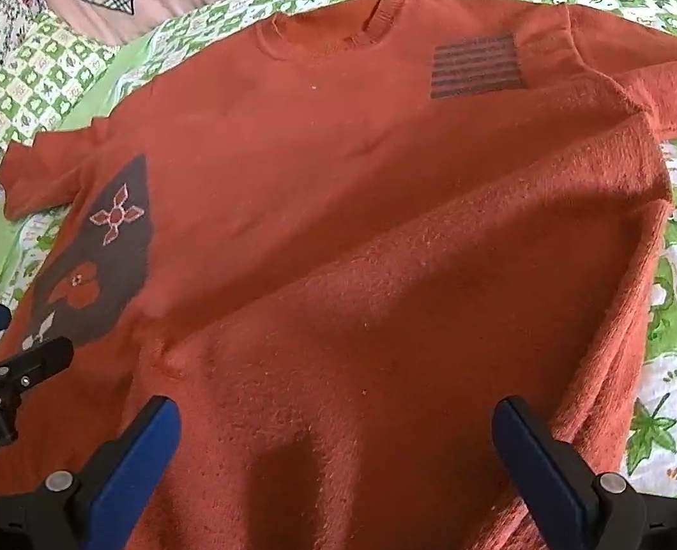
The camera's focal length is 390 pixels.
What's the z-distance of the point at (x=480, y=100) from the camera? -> About 22.5 centimeters.
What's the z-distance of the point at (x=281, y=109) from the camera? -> About 28.7 centimeters.
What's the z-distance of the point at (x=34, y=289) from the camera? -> About 27.5 centimeters.
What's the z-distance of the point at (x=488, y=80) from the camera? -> About 23.9 centimeters.
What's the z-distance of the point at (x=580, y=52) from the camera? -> About 21.6 centimeters.
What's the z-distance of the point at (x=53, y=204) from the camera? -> About 36.2 centimeters.
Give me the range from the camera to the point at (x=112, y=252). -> It's about 25.4 centimeters away.
